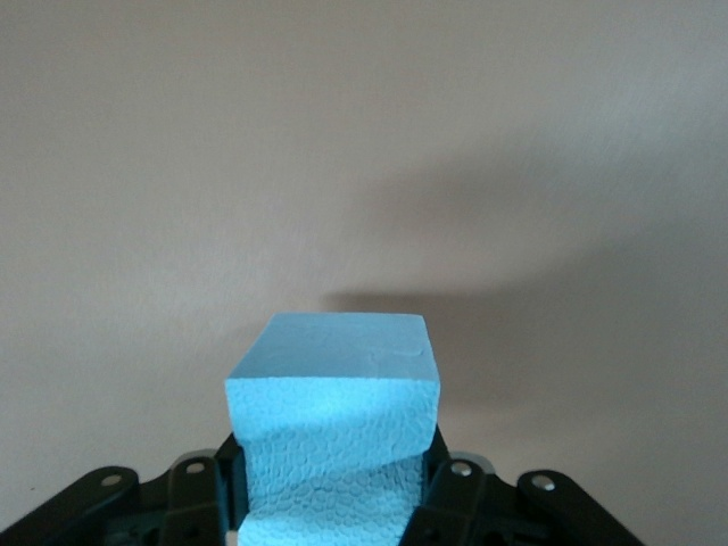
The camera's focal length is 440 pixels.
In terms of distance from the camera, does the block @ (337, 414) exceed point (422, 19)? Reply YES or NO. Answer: NO.
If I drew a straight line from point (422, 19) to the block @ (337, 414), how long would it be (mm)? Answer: 181
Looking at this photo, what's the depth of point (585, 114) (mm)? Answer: 203
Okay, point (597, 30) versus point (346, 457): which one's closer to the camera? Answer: point (346, 457)
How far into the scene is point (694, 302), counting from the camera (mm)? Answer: 208
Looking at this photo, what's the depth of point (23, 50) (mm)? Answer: 219
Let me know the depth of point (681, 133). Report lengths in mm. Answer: 200
